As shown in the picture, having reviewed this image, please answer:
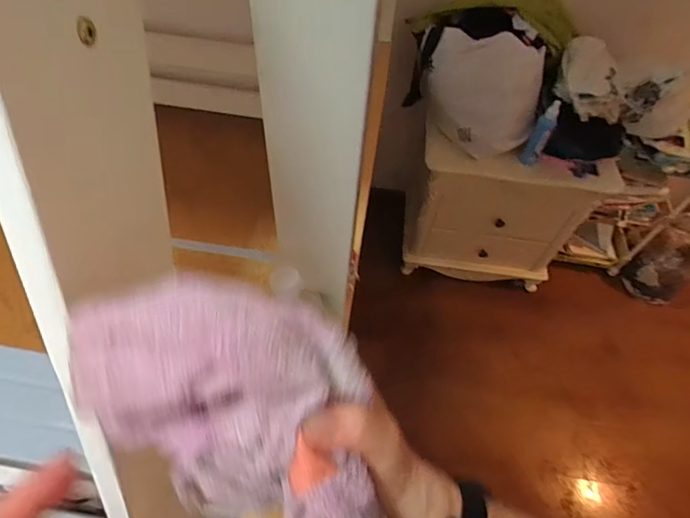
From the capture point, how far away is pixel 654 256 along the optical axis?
1.499 m

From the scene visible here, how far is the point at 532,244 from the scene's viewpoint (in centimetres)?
140.7

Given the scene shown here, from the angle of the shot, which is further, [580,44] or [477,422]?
[477,422]

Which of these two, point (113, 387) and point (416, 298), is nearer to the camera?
point (113, 387)

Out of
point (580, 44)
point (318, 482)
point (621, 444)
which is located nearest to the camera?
point (318, 482)

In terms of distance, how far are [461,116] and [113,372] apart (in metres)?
1.178

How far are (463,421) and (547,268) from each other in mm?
615

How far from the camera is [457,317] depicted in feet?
4.840

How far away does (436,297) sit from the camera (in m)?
1.533

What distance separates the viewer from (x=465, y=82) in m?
1.137

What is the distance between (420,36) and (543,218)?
640mm

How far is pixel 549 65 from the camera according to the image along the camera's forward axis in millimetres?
1113

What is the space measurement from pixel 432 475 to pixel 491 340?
1.273m

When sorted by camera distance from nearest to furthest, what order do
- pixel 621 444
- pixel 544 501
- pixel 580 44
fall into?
1. pixel 580 44
2. pixel 544 501
3. pixel 621 444

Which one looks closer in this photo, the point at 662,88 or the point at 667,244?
the point at 662,88

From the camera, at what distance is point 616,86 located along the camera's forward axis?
1017 mm

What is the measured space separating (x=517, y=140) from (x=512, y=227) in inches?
11.31

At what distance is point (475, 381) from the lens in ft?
4.656

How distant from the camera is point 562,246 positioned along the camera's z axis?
1480 mm

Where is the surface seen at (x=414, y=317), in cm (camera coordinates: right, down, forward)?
(25.9, 21.9, 156.3)

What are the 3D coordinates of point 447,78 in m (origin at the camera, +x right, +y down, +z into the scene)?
(0.281, -0.493, 1.149)

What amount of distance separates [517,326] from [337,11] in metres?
1.496

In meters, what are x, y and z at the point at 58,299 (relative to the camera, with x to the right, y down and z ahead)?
(-0.150, 0.021, 0.220)
